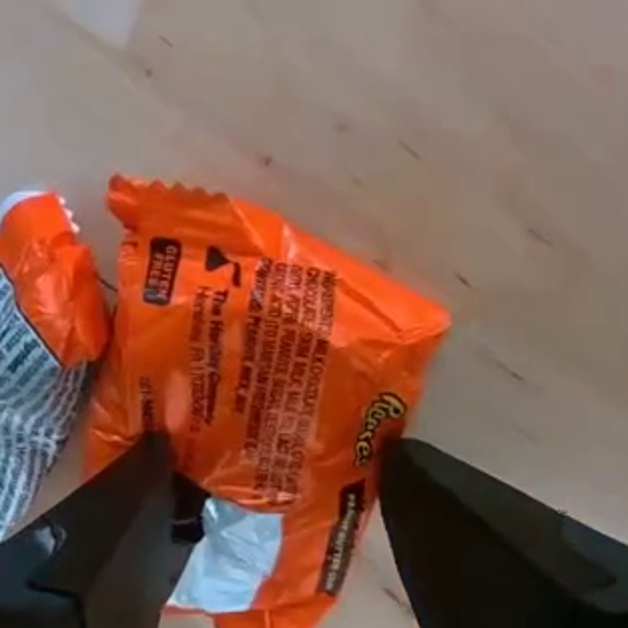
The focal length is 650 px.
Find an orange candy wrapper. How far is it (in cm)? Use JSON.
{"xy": [269, 352], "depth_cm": 9.1}
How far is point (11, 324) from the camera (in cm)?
9.9
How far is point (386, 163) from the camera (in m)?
0.089
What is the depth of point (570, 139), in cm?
8.1
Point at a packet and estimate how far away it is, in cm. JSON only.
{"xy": [3, 348], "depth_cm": 10.0}
